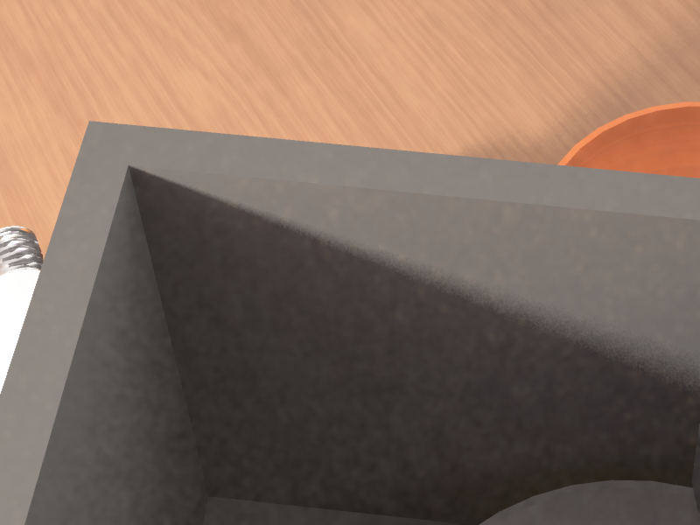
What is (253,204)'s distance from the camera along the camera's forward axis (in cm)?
26.9

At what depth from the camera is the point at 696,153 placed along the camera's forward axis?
0.52 metres

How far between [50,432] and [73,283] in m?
0.04

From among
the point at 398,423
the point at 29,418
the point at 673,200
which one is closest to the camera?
the point at 29,418

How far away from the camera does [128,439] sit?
0.949 feet

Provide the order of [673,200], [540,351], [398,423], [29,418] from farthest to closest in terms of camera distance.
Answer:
[398,423]
[540,351]
[673,200]
[29,418]

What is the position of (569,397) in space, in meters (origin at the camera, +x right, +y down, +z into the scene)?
(0.070, 0.043, 0.336)

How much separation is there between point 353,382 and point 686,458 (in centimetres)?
11.9

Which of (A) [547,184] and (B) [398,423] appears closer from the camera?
(A) [547,184]

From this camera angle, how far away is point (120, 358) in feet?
0.89

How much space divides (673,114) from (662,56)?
3.68 inches

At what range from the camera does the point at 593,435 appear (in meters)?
0.36

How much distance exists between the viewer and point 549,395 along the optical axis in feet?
1.10

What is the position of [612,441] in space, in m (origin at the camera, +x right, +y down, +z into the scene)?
(0.089, 0.061, 0.359)

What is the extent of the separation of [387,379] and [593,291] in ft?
0.27

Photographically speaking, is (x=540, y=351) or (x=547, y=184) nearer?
(x=547, y=184)

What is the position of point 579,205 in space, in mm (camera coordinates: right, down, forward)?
(56, -14, 257)

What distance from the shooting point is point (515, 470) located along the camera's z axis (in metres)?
0.39

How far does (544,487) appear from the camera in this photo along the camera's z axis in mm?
397

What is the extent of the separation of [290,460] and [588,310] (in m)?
0.15

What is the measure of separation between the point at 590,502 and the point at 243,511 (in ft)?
0.51

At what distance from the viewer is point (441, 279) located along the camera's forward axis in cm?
28.8
